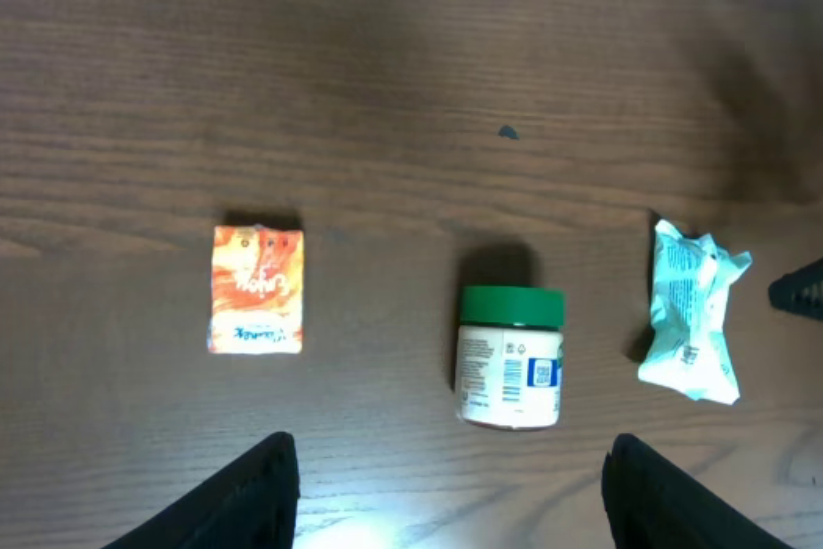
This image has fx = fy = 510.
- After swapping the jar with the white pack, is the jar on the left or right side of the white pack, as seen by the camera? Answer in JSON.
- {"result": "right"}
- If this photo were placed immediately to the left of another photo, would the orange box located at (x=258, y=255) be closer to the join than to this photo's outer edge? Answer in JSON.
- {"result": "no"}
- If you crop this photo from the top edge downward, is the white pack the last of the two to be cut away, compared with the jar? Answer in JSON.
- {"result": "no"}
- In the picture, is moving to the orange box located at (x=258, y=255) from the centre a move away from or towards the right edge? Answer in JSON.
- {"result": "away from"}
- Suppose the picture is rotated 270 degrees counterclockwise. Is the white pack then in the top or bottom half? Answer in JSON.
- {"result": "bottom"}
